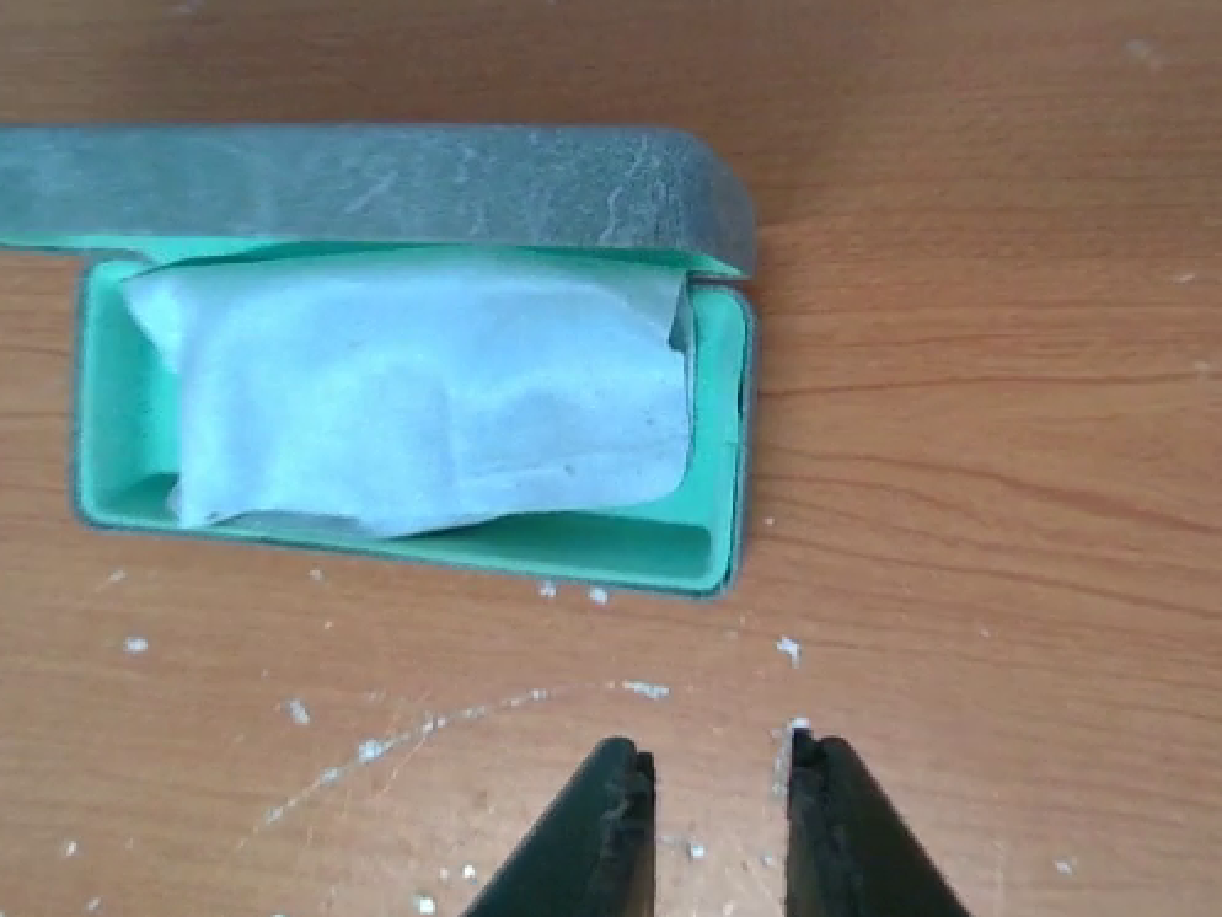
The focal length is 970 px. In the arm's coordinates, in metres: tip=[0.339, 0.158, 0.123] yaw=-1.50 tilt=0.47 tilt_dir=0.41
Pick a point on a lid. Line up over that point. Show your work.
Lid: at (163, 192)
Going straight down, the gripper lands at: (822, 570)
Error right in the picture ~ -0.091 m
Error up in the picture ~ 0.071 m
Picture right, in the arm's axes = (cos(yaw), sin(yaw)) = (cos(-1.50), sin(-1.50)) = (0.071, -0.997)
Picture up, in the arm's axes = (-sin(yaw), cos(yaw)) = (0.997, 0.071)
Move = error right * picture right + error up * picture up = -0.091 * (0.071, -0.997) + 0.071 * (0.997, 0.071) = (0.064, 0.096) m
Target = tip + move = (0.339, 0.158) + (0.064, 0.096) = (0.403, 0.254) m
Distance to move = sqrt(0.064**2 + 0.096**2) = 0.115 m
Lined up to begin with (within 0.02 m)? 0.115 >= 0.02, so no
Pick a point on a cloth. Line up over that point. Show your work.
Cloth: at (387, 392)
Going straight down, the gripper lands at: (822, 570)
Error right in the picture ~ -0.091 m
Error up in the picture ~ 0.041 m
Picture right, in the arm's axes = (cos(yaw), sin(yaw)) = (cos(-1.50), sin(-1.50)) = (0.071, -0.997)
Picture up, in the arm's axes = (-sin(yaw), cos(yaw)) = (0.997, 0.071)
Move = error right * picture right + error up * picture up = -0.091 * (0.071, -0.997) + 0.041 * (0.997, 0.071) = (0.034, 0.094) m
Target = tip + move = (0.339, 0.158) + (0.034, 0.094) = (0.373, 0.252) m
Distance to move = sqrt(0.034**2 + 0.094**2) = 0.100 m
Lined up to begin with (within 0.02 m)? 0.100 >= 0.02, so no
